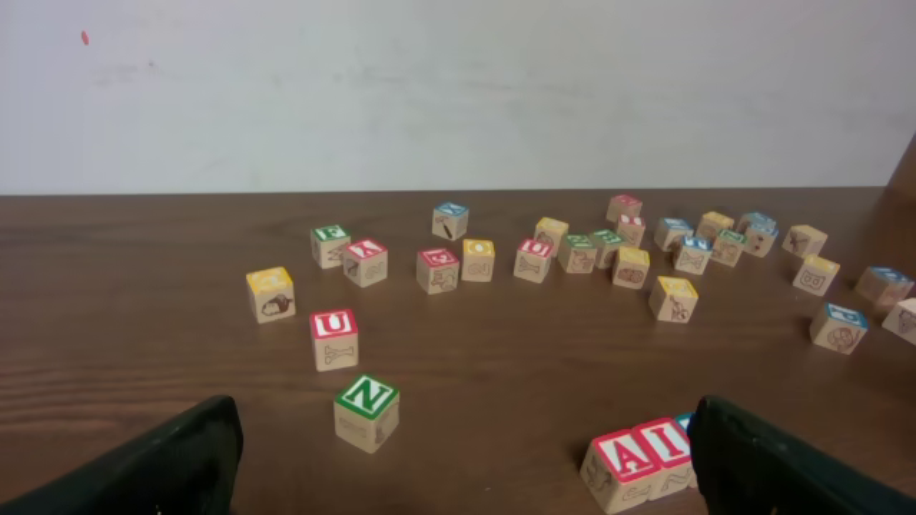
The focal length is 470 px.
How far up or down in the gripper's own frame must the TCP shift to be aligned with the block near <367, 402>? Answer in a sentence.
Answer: The up/down offset of the block near <367, 402> from the tool axis, in the end effector's frame, is 12.5 centimeters down.
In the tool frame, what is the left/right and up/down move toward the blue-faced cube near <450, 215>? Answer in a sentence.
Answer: Go 1.3 centimeters to the left and 10.9 centimeters down.
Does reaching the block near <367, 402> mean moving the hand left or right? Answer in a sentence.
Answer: I'd say left.
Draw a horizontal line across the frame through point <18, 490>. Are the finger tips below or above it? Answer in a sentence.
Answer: In the frame, the finger tips are above point <18, 490>.
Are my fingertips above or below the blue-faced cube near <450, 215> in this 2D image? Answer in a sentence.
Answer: The fingertips appear below the blue-faced cube near <450, 215> in the 2D image.
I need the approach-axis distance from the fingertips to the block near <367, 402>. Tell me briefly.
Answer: Looks like 13.7 centimeters.
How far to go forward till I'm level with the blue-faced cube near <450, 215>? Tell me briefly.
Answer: Something like 40.4 centimeters.
